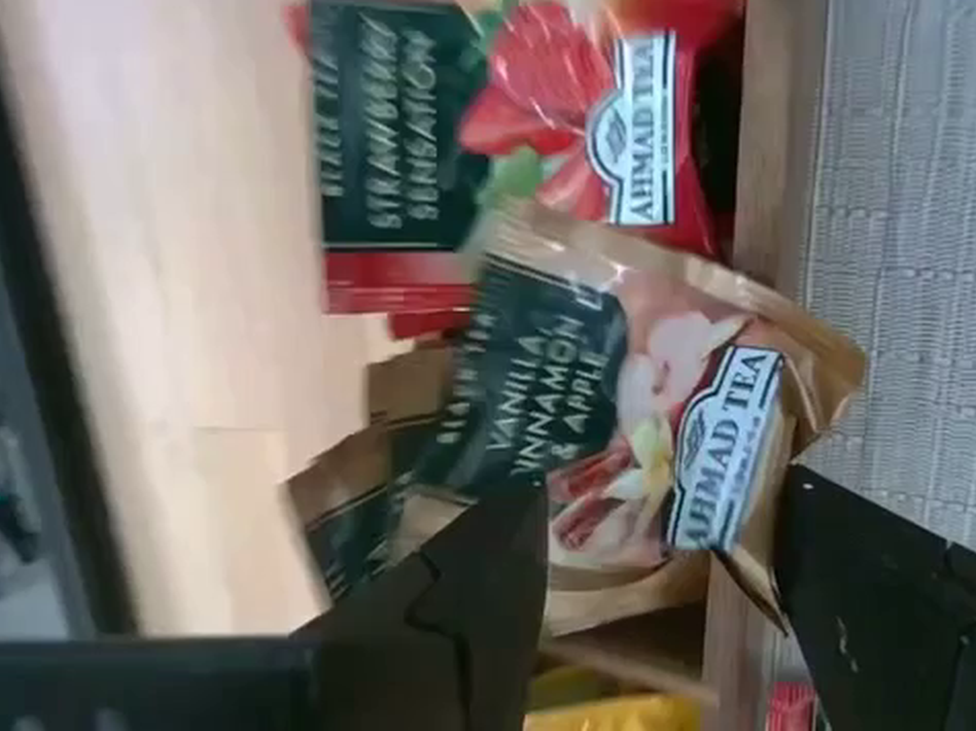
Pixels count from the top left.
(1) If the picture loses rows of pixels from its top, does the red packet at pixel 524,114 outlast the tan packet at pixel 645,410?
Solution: No
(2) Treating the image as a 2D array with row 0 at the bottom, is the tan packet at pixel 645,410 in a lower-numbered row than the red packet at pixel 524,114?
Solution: Yes
